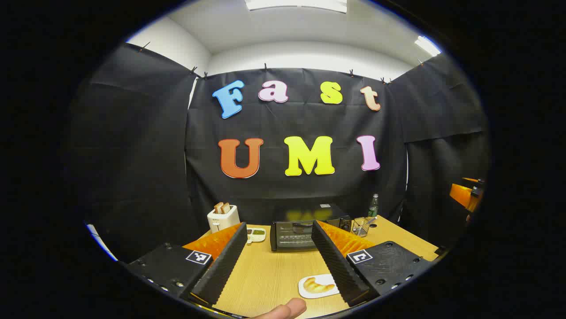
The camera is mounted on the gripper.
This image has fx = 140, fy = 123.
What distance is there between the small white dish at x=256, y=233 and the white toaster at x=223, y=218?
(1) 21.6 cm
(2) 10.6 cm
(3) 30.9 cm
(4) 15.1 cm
1
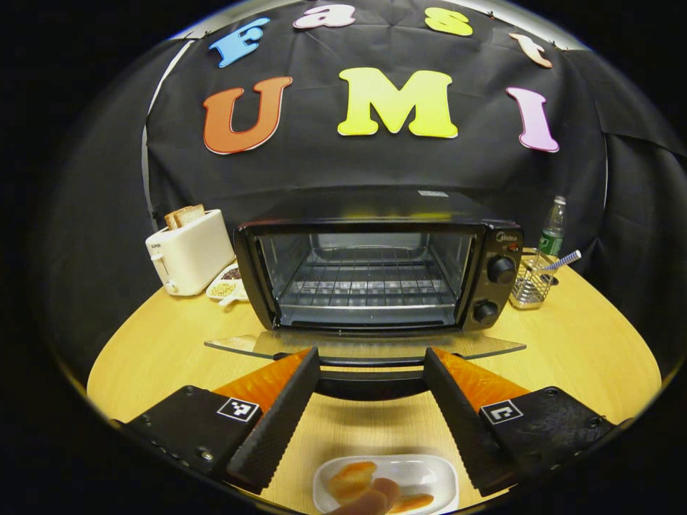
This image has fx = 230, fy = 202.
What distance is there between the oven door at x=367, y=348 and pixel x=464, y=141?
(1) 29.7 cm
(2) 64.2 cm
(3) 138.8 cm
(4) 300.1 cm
2
